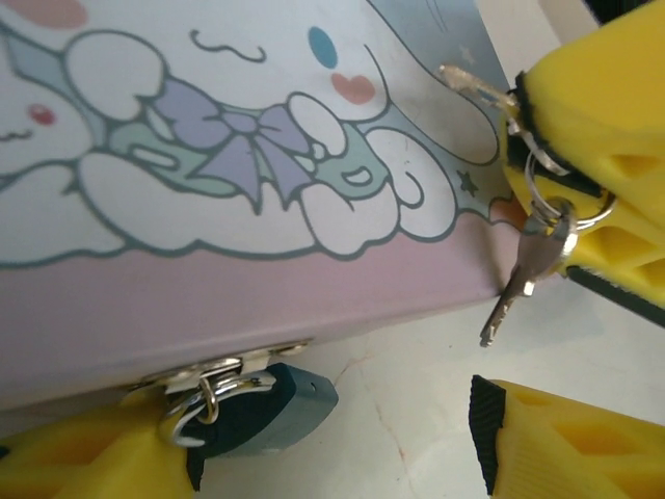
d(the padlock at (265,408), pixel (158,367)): 5.4 cm.
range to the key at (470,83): 6.4 cm.
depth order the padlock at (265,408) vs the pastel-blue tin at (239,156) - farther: The padlock.
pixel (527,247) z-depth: 7.3 cm.
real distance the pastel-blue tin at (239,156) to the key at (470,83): 3.9 cm.
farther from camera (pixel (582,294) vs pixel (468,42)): Pixel (582,294).
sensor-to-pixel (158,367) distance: 3.9 cm.
